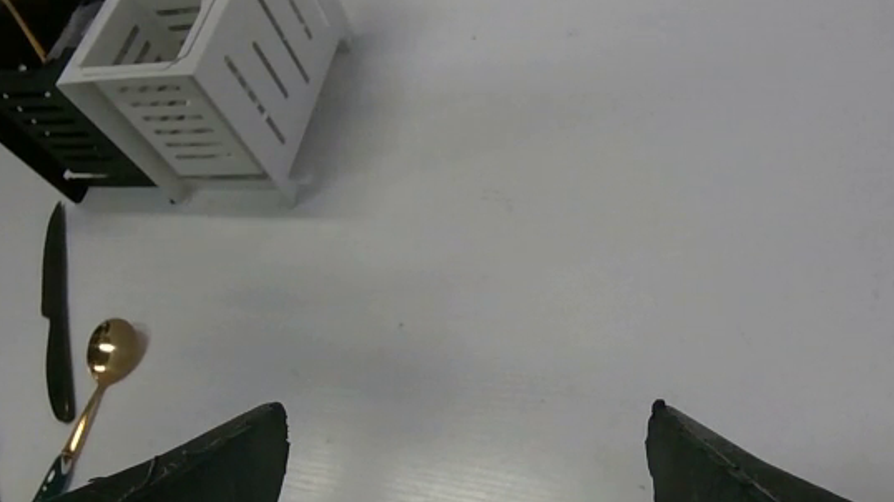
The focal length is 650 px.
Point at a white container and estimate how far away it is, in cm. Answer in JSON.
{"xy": [205, 88], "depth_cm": 40.0}
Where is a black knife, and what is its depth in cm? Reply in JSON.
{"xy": [54, 263], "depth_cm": 52.7}
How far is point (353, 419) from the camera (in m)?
0.410
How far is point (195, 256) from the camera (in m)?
0.500
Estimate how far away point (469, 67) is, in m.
0.527
